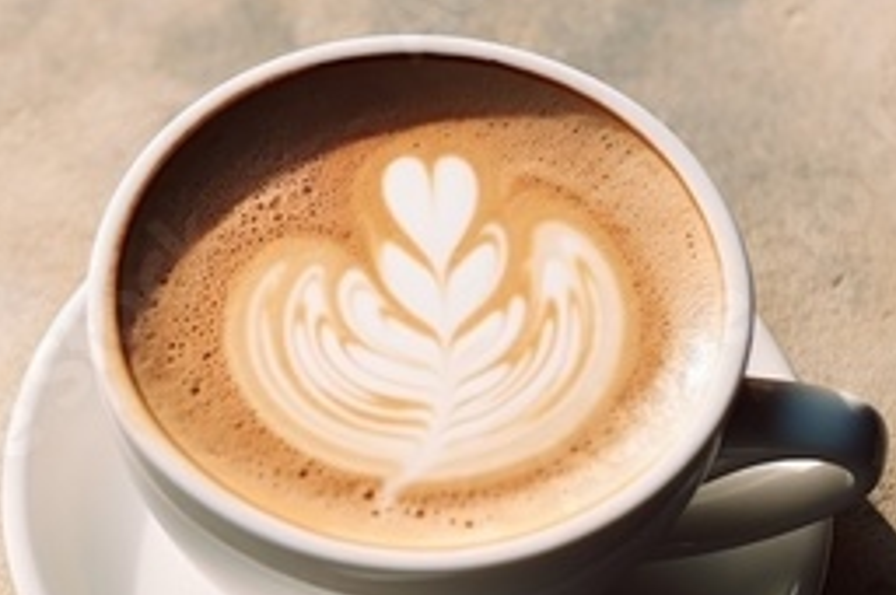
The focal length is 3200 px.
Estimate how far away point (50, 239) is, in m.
0.622
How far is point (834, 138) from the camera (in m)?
0.613
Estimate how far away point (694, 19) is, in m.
0.635
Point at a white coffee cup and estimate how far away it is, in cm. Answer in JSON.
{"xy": [544, 554], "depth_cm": 46.7}
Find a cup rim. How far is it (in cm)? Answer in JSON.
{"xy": [404, 554], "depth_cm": 46.9}
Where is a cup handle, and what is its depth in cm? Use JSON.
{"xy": [782, 467], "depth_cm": 51.6}
